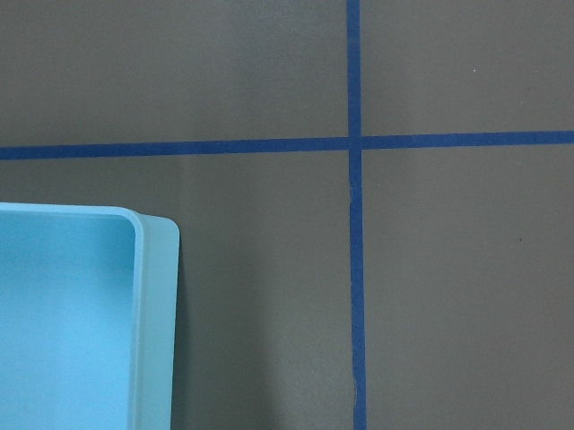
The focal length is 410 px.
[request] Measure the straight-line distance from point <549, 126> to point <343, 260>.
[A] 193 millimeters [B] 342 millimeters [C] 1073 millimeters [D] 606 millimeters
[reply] [A] 193 millimeters
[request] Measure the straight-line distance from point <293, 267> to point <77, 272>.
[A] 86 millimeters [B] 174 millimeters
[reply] [B] 174 millimeters
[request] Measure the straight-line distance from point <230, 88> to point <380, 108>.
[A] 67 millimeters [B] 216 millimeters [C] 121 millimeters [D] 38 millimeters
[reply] [C] 121 millimeters
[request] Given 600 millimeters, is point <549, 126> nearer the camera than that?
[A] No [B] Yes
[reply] [B] Yes
